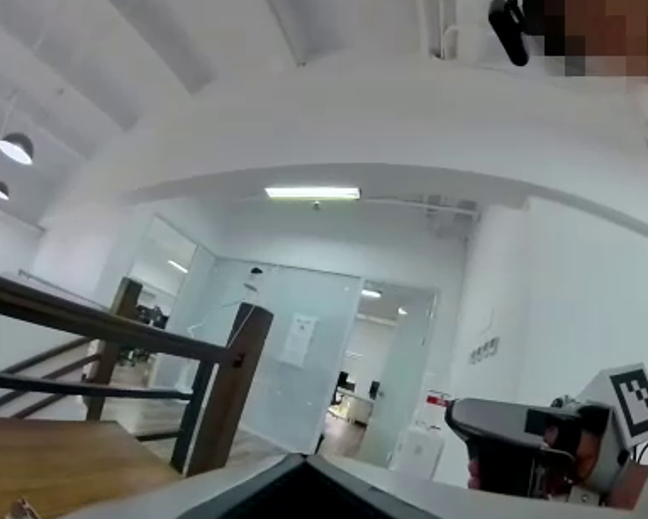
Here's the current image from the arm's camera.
Query: What distance separates the sheet @ (294, 336) from the camera?
Result: About 3.15 m
Query: Which of the point at (424, 387) and the point at (178, 328) is the camera farther from?
Result: The point at (178, 328)
Query: For this image, is the camera closer to the point at (207, 251) or not, when compared with the point at (428, 428)? (Y/N)
Result: N
Query: How far is it from the point at (207, 251) over to the sheet @ (294, 336)?
Result: About 2.01 m
Query: Could you estimate how far the point at (241, 346) is from the camera?
Result: About 1.19 m
Query: Work out how far the point at (178, 328) is from the point at (428, 428).
Result: About 3.44 m
Query: Camera distance of the point at (382, 431)?
Result: About 2.82 m
Query: Does the gap between the lens and the point at (224, 402) exceed 1.4 m? (Y/N)
Result: N
